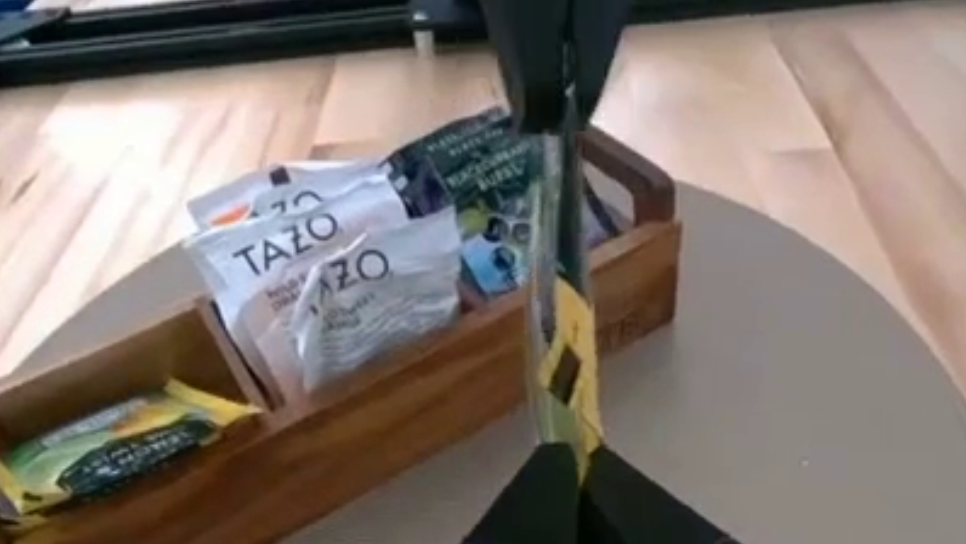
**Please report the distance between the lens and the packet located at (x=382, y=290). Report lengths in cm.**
Approx. 24.2 cm.

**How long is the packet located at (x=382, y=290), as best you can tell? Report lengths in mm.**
Approx. 55 mm.

